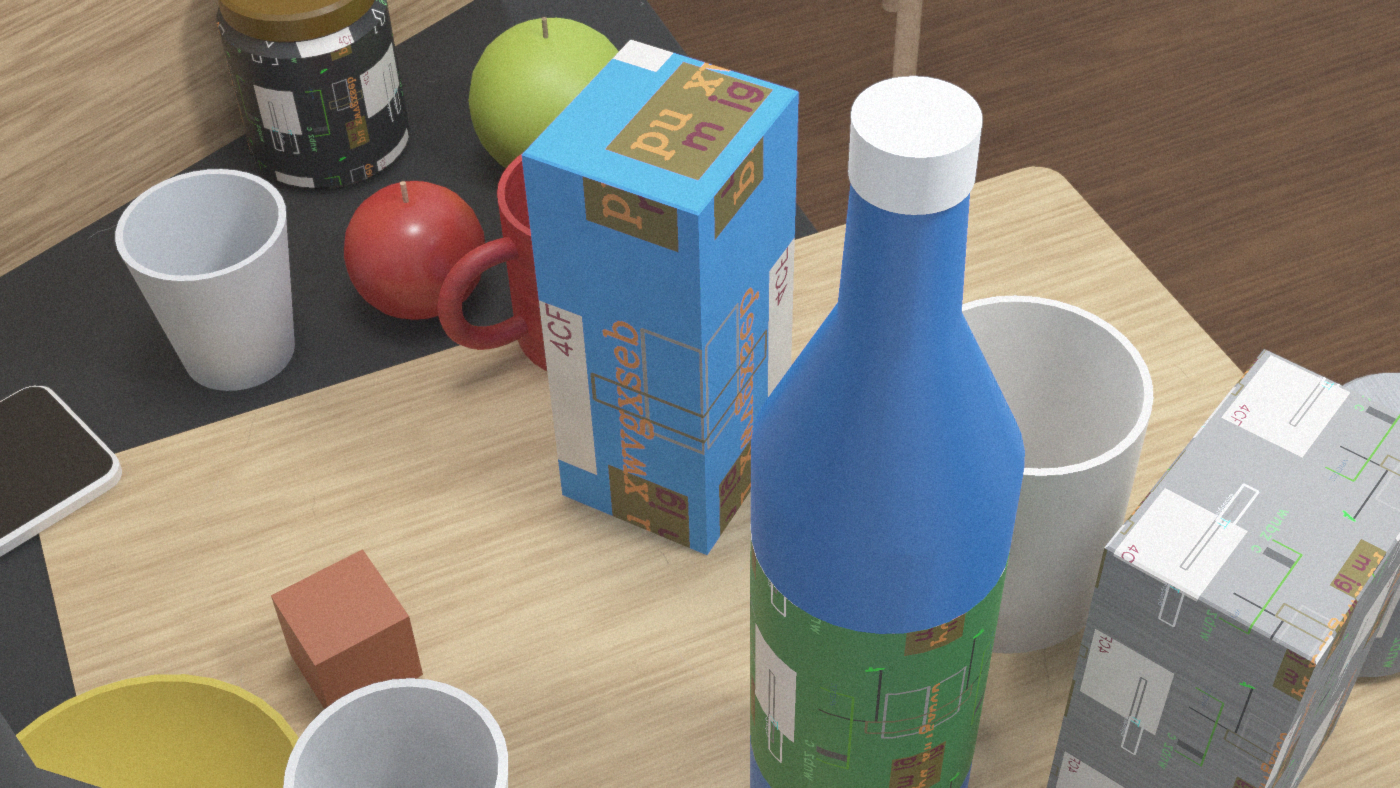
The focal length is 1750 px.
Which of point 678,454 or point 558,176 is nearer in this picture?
point 558,176

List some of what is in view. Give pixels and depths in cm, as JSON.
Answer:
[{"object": "cup", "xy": [229, 305], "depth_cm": 72.1}, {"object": "bottle", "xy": [884, 482], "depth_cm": 45.3}]

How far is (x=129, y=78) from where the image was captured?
818mm

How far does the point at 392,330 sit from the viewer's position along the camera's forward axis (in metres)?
0.79

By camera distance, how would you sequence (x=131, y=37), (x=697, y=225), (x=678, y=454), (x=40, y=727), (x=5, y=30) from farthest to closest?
(x=131, y=37), (x=5, y=30), (x=678, y=454), (x=40, y=727), (x=697, y=225)

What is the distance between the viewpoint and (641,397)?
2.121ft

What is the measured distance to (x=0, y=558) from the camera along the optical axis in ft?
2.31

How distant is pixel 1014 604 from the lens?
0.64 metres

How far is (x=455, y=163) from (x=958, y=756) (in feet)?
1.44

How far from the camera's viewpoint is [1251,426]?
1.724ft

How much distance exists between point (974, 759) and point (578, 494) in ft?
0.63

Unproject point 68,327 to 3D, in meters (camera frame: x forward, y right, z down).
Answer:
(0.795, -0.287, -0.030)

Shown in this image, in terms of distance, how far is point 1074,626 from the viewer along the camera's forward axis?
2.174 ft

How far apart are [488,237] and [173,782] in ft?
1.01

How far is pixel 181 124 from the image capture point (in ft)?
2.80

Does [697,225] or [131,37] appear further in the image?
[131,37]

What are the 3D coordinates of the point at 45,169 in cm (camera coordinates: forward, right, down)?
(80.8, -30.2, -10.4)

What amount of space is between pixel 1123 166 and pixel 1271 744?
1807 mm
